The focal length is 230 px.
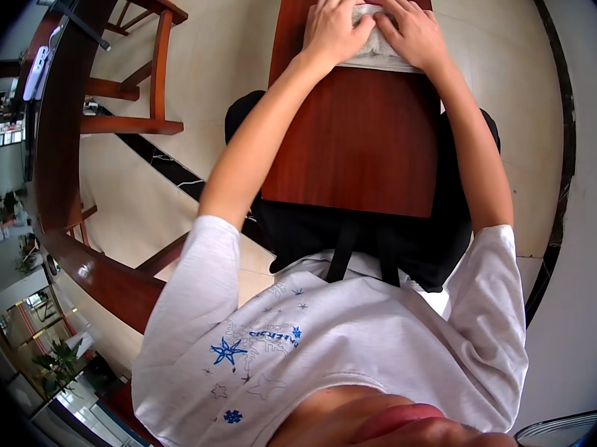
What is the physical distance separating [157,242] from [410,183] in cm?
124.7

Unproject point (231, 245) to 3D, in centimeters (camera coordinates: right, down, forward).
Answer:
(-8.3, 2.8, 27.8)

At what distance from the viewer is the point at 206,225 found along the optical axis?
0.881ft

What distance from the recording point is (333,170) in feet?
1.15

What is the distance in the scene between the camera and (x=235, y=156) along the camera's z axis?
281 millimetres

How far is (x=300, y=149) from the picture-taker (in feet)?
1.17

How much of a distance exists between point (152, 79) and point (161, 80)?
0.152 feet

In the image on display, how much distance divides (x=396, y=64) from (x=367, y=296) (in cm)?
38.1

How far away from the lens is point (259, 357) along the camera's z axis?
207mm

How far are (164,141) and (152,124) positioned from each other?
0.19 meters

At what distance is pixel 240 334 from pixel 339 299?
15.5 centimetres

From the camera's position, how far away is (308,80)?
26.9 cm

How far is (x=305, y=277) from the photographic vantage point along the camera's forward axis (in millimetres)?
400

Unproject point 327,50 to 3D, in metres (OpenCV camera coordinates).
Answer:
(0.036, -0.236, 0.247)

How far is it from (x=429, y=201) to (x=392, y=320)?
7.73 inches

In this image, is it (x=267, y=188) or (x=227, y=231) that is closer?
(x=227, y=231)

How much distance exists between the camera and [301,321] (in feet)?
0.87

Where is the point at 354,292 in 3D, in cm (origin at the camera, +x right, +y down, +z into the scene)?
(8.7, 11.1, 34.8)

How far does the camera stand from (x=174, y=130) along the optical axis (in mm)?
853
